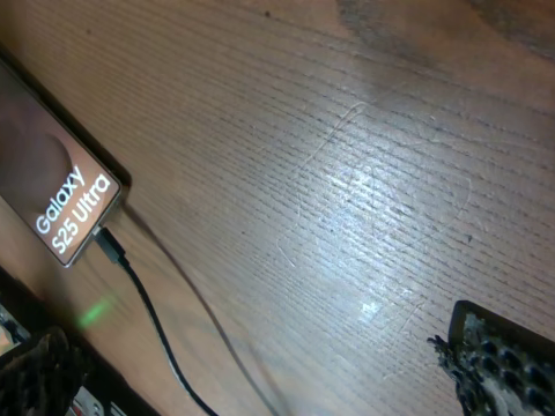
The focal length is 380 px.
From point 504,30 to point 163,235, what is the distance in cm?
19.7

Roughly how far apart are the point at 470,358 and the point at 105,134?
0.707ft

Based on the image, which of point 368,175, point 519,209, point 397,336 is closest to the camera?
point 519,209

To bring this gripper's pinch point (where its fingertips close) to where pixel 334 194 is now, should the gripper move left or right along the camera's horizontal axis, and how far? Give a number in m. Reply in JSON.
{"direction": "right", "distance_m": 0.032}

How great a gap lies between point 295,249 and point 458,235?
72 mm

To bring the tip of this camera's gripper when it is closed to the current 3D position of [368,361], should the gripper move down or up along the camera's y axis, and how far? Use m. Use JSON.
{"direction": "down", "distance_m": 0.042}

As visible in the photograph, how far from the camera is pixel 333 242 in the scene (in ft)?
0.563

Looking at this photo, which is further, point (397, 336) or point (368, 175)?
point (397, 336)

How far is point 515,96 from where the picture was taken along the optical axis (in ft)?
0.381

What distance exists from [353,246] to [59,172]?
0.204m

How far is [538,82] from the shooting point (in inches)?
4.42

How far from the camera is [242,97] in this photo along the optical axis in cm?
16.3

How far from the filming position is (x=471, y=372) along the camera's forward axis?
8.7 centimetres

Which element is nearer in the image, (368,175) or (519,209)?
(519,209)

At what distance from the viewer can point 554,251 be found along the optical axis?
12.9cm

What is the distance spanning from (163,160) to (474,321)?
168 millimetres

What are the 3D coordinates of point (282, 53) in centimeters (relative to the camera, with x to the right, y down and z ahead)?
(0.2, -6.0, 14.6)

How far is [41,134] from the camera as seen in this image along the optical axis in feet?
0.795

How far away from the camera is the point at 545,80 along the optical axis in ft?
0.366

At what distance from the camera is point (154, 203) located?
227 millimetres

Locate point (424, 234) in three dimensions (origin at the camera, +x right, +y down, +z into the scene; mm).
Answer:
(56, 10, 148)

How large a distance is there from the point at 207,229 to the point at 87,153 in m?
0.096

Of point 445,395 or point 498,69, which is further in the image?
point 445,395

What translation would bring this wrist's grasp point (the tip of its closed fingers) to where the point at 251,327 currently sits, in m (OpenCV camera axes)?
(-0.008, 0.039, 0.134)

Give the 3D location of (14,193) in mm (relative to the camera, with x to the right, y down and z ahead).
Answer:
(-201, -11, 269)

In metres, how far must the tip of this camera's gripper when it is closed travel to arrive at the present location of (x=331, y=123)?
0.091

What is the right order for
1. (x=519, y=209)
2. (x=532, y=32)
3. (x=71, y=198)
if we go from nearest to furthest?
(x=532, y=32) → (x=519, y=209) → (x=71, y=198)
